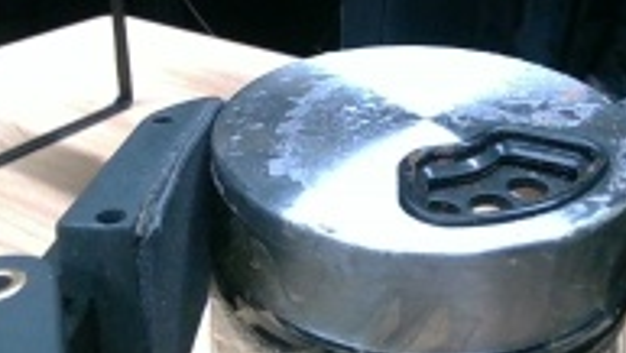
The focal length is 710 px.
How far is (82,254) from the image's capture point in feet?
0.217

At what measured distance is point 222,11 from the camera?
1664mm

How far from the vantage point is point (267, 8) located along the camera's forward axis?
1644 millimetres

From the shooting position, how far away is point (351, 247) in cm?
6.2

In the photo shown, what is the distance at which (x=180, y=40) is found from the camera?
70.3cm

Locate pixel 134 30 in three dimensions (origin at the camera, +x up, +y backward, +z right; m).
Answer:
(0.152, -0.730, -0.184)

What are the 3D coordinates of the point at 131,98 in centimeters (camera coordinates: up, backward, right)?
(6.3, -56.3, -14.2)

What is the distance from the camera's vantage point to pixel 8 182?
46.4 cm

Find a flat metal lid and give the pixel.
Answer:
(433, 182)

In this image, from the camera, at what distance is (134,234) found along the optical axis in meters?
0.065

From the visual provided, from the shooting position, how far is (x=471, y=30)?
2192 millimetres

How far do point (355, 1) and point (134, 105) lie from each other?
1.144 metres
